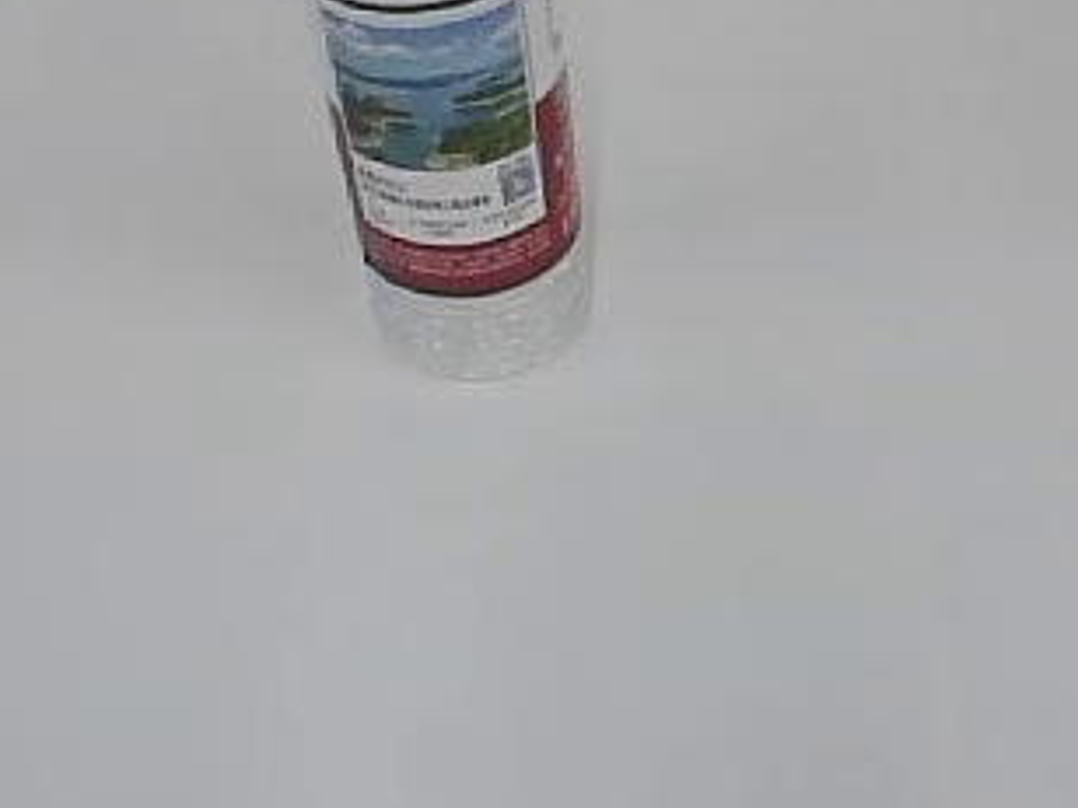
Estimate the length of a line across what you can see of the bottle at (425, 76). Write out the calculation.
Physical span ≈ 5.8 cm
Endpoints: (330, 87), (563, 61)
Span in the image = sqrt((563 - 330)^2 + (87 - 61)^2) = 234 px
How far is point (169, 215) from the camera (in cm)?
54.6
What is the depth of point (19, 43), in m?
0.601
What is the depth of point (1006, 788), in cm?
40.6
